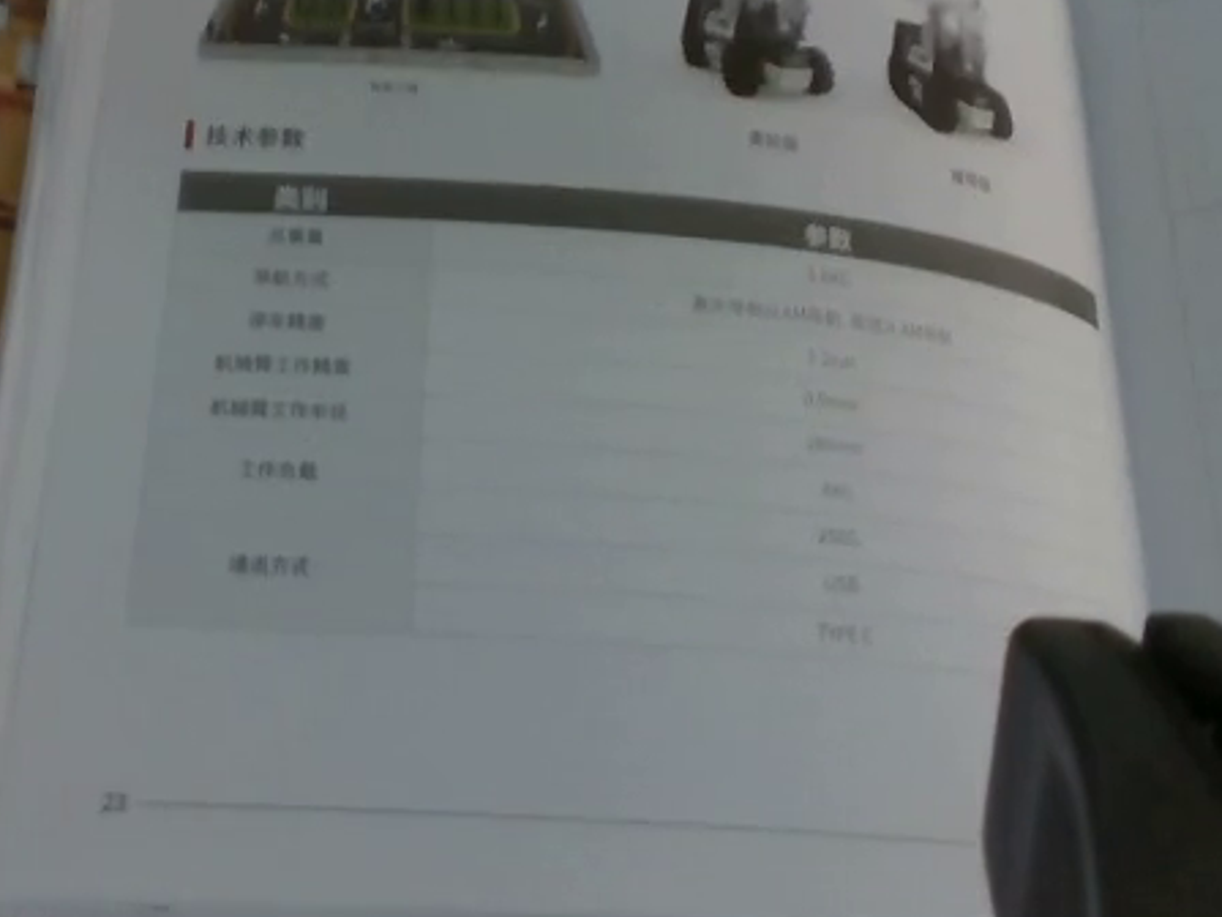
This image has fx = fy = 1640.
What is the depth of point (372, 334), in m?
0.298
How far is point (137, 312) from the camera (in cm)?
29.3
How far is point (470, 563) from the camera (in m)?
0.286
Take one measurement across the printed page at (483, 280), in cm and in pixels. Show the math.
Physical span ~ 20.9 cm
Opposite edges: (78, 276), (1101, 287)
Span in the image = sqrt((1101 - 78)**2 + (287 - 276)**2) = 1023 px
